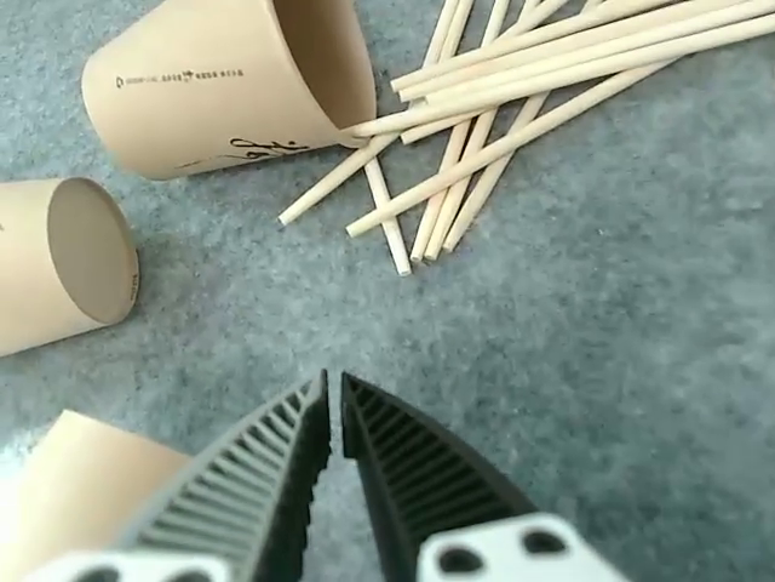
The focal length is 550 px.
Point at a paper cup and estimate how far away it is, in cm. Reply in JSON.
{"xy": [208, 85], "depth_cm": 15.1}
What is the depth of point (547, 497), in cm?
13.2
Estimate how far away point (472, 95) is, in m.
0.162
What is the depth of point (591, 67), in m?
0.157
